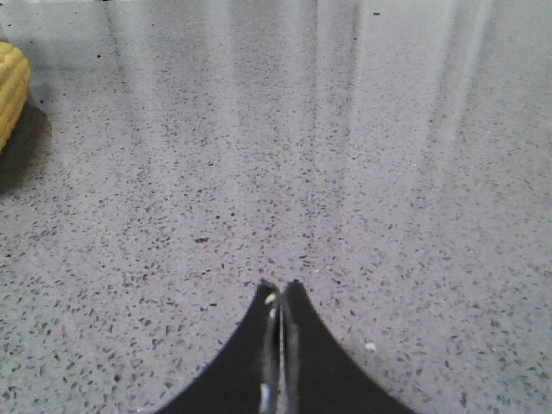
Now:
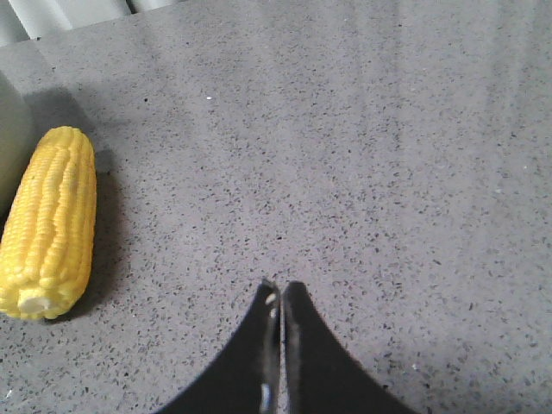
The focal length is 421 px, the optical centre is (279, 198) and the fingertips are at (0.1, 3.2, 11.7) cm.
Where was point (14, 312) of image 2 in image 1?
out of view
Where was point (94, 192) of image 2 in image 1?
[20, 102]
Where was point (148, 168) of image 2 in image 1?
[85, 103]
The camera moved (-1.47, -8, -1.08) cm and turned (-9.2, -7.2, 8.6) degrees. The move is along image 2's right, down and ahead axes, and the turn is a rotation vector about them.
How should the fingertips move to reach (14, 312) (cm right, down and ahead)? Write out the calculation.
Same point in image 1: out of view, so can't triangulate
Depth by eye ≈ 23.2 cm
Right of the camera ≈ -14.4 cm
Down from the camera ≈ 6.2 cm
From the fingertips = (right, down, depth) - fingertips = (-14.4, 6.2, 23.2) - (0.1, 3.2, 11.7) = (-14.5, 3.0, 11.5) cm
If I closed now, would that point be between the fingertips? no
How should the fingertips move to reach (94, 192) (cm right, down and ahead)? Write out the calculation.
Same point in image 1: (20, 102)
Lens distortion: small
Corrected for the turn = (20, 102) rotated by (9.2, 7.2, -8.6) degrees = (63, 73)
Disparity in y = 73 - 192 = -119 px
Pixels from centre = 73 - 198 = -125 px
Depth = (focal length × move down - pixels from centre × move ahead) / disparity = (421 × (-8) - (-125) × (-1.08)) / (-119) = (-3368 - 135) / (-119) = -3503 / (-119) = 29.4 cm
Right of the camera = (x - centre x) × depth / focal length = (94 - 279) × 29.4 / 421 = -12.9 cm
Down from the camera = (y - centre y) × depth / focal length = (192 - 198) × 29.4 / 421 = -0.4 cm
From the fingertips = (right, down, depth) - fingertips = (-12.9, -0.4, 29.4) - (0.1, 3.2, 11.7) = (-13.0, -3.6, 17.7) cm
If I closed now, would that point be between the fingertips? no
